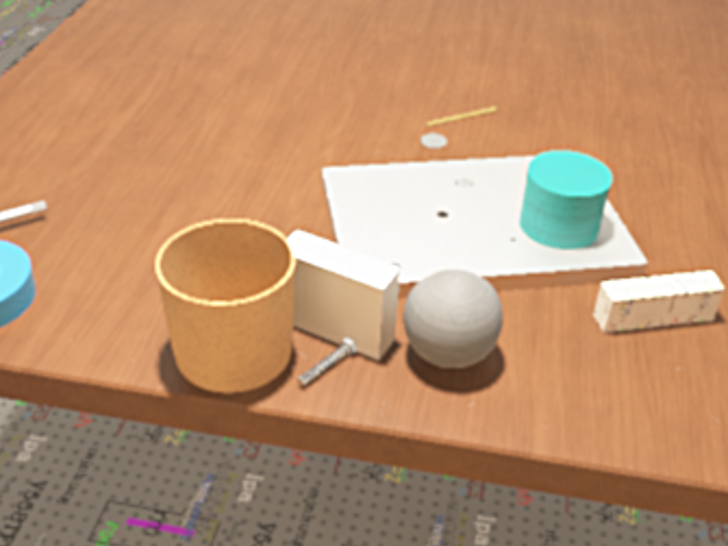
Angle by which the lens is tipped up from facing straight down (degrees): 51°
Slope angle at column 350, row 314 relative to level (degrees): 90°
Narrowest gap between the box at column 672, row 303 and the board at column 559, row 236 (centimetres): 2.9 cm
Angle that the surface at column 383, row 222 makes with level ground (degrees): 0°
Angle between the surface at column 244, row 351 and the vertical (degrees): 3°
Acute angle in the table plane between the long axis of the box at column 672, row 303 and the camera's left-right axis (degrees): 11°
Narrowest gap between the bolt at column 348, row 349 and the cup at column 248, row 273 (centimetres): 1.3 cm
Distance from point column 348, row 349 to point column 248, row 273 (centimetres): 7.5 cm
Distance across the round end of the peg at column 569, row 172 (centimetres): 5.5 cm
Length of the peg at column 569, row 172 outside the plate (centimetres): 4.2 cm
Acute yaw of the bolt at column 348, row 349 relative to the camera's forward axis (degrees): 41°
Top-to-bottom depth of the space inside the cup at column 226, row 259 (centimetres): 6.5 cm
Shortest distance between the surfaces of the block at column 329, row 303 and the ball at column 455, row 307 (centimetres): 0.5 cm
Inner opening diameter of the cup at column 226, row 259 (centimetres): 7.1 cm
